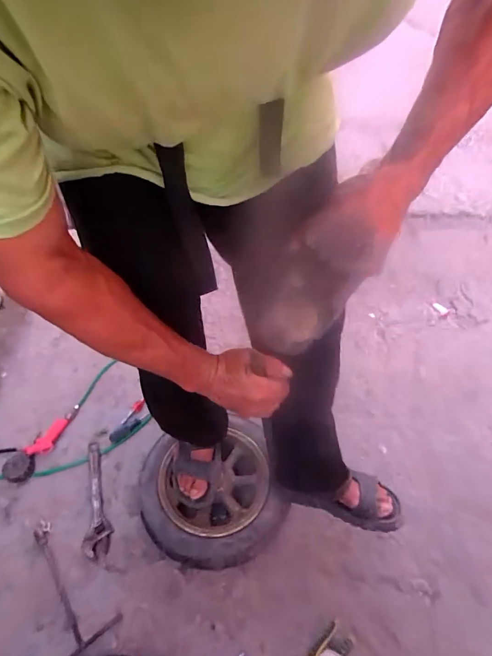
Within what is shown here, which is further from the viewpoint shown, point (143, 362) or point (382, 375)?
point (382, 375)

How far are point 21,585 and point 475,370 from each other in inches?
58.23

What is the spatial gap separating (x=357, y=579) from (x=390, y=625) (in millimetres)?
103

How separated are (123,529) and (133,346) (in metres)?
0.71

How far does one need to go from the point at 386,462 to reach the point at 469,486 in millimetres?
238

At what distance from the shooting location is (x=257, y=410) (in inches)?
19.15

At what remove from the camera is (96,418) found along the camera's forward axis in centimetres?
107.2

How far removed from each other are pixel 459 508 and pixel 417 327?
0.66m

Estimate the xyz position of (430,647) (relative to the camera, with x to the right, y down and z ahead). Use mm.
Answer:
(388, 676, 742)

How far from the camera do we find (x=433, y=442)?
3.545ft

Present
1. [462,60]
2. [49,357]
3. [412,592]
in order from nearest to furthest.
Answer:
[462,60] < [412,592] < [49,357]

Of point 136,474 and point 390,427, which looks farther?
point 390,427

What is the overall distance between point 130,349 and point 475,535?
3.377ft

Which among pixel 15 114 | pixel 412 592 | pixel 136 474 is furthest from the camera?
pixel 136 474

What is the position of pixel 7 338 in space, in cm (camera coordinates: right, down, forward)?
(-85.3, 4.0, 126.9)

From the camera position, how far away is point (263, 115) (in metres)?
0.42

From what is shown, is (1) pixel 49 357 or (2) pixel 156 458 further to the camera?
(1) pixel 49 357

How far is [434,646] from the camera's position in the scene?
2.436ft

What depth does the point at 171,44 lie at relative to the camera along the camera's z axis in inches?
7.98

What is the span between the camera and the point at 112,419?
42.29 inches

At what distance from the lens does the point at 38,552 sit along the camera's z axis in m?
0.86

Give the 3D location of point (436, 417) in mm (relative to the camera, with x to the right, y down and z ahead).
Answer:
(592, 283, 1141)

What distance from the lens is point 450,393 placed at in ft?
4.00
